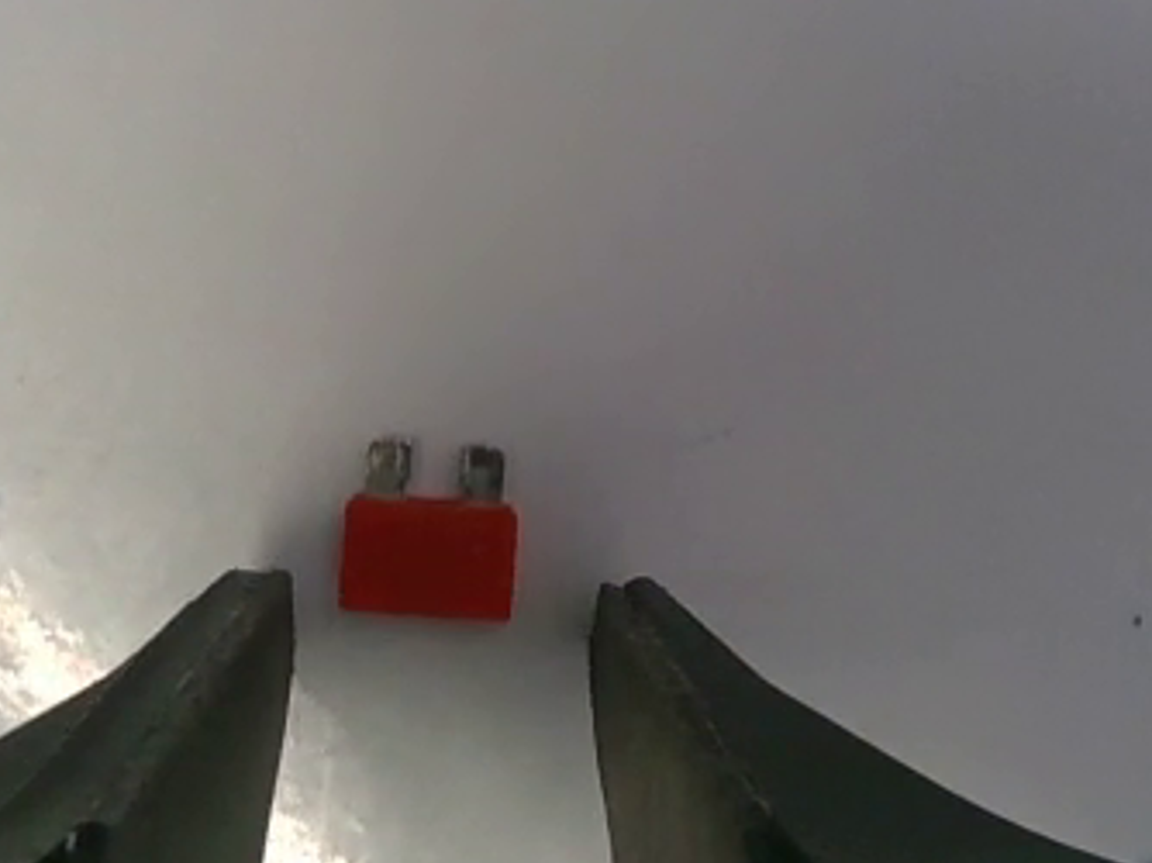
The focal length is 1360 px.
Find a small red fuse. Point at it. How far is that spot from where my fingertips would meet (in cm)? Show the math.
Where the fingertips would meet: pixel (413, 605), depth ≈ 14.9 cm
Small red fuse: pixel (422, 554), depth ≈ 14.7 cm
Ahead = object depth - fingertip depth = 14.7 - 14.9 = -0.2 cm
Right of the fingertips ≈ 0.1 cm
Down from the fingertips ≈ -0.6 cm
Total distance = sqrt(ahead^2 + right^2 + down^2) = sqrt((-0.2)^2 + 0.1^2 + (-0.6)^2) = 0.6 cm
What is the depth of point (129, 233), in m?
0.143
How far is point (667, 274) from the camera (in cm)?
14.4
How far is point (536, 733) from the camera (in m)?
0.159
